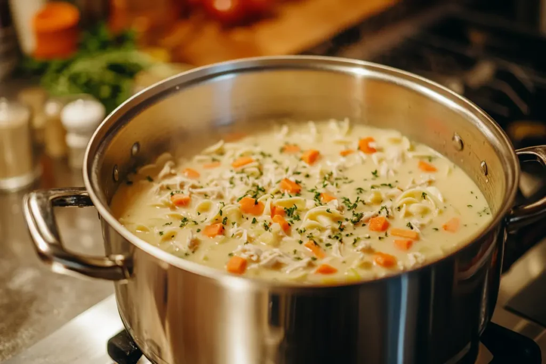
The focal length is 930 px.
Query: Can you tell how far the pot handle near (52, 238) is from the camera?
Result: 58.7 cm
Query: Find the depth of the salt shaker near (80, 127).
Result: 89.4 cm
